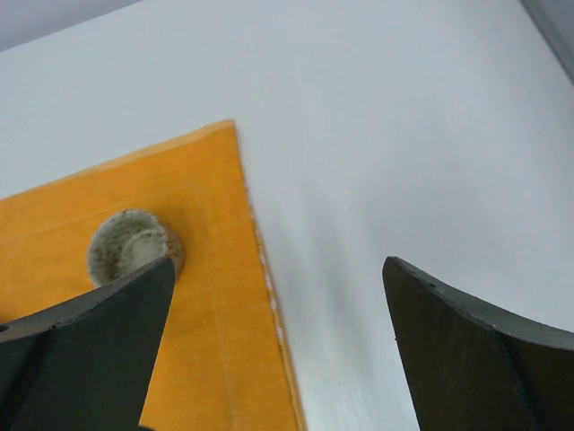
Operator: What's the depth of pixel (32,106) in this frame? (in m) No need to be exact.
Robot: about 0.40 metres
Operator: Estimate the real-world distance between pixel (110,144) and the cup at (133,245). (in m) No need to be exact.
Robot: about 0.12 metres
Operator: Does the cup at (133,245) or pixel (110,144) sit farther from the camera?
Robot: pixel (110,144)
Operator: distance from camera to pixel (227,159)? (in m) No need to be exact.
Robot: about 0.33 metres
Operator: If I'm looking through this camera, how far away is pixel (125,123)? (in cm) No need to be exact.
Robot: about 37 centimetres
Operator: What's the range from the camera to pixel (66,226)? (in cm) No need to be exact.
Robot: about 34 centimetres
